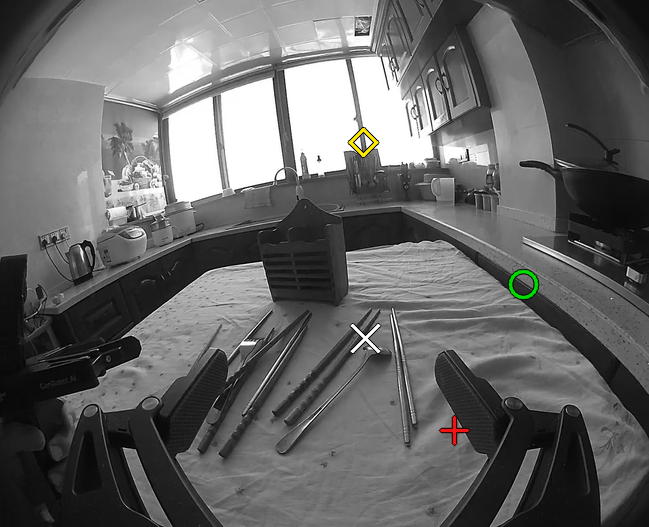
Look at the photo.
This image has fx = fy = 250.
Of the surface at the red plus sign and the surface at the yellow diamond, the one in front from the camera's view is the surface at the red plus sign.
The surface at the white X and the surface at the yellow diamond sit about 2049 millimetres from each other.
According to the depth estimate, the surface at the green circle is 344 millimetres from the camera.
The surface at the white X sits 324 millimetres from the camera.
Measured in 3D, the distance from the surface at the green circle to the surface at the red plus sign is 318 millimetres.
